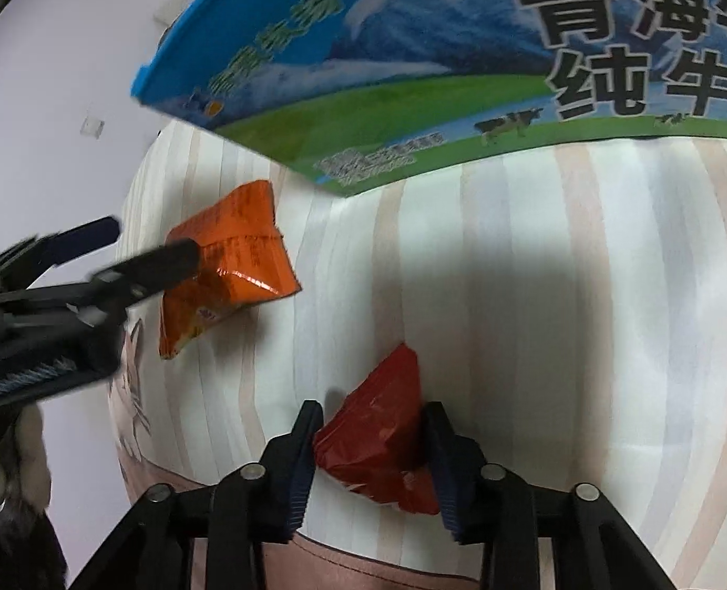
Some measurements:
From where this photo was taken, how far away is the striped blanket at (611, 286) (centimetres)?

9.1

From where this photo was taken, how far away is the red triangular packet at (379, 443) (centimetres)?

9.8

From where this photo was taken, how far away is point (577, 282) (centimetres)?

9.9

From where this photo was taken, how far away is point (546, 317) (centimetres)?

10.3

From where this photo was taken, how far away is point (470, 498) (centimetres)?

6.7

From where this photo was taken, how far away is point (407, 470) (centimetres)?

10.2

